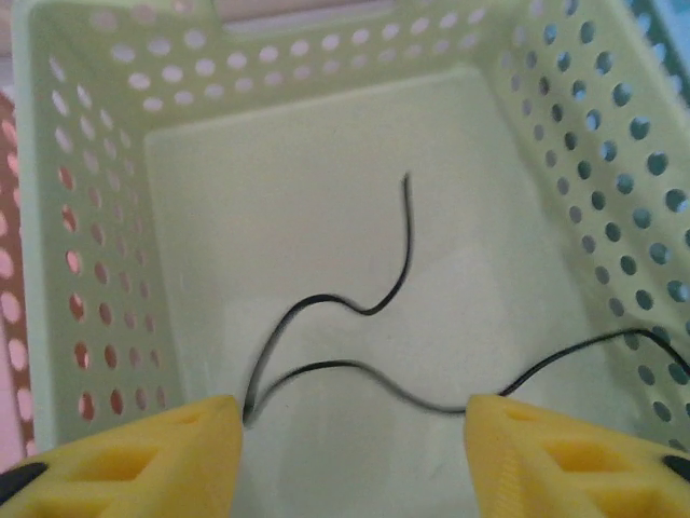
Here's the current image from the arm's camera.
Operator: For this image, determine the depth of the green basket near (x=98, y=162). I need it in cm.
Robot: Roughly 16.0cm.
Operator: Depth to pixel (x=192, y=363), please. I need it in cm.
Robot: Roughly 18.6cm.
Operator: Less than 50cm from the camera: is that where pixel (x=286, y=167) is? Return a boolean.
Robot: True
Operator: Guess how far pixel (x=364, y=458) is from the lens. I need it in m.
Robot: Roughly 0.180m.
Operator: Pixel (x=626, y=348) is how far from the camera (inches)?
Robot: Roughly 7.2in.
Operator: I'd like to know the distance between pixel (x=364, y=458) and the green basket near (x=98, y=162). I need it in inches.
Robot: Roughly 6.3in.
